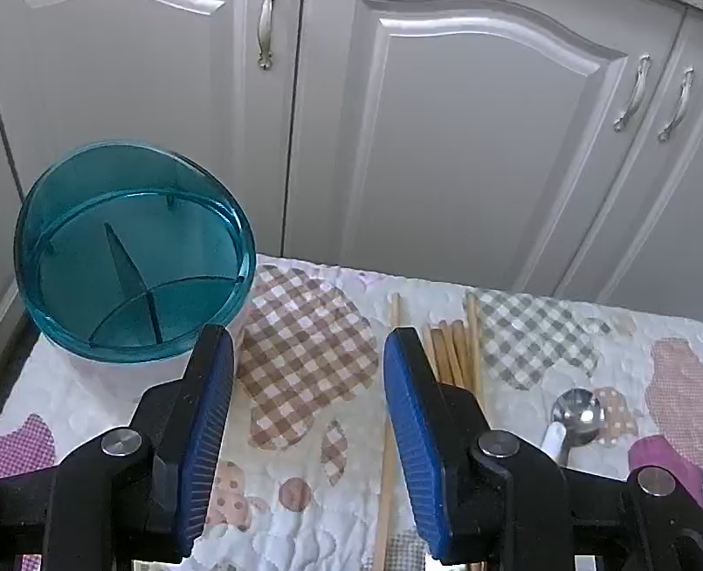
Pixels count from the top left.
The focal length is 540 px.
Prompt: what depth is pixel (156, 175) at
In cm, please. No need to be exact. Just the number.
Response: 28

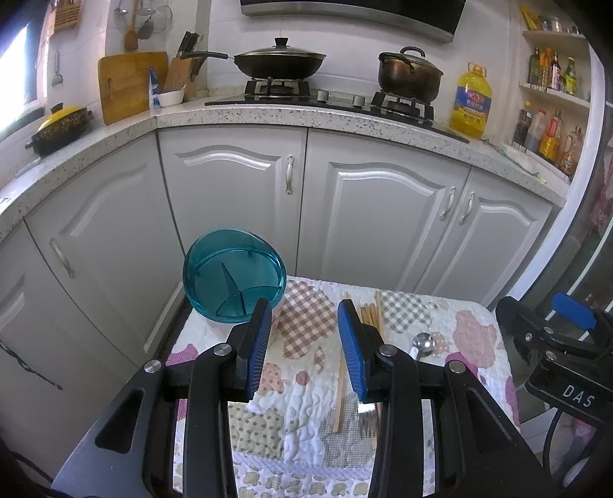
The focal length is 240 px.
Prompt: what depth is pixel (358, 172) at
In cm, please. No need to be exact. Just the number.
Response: 56

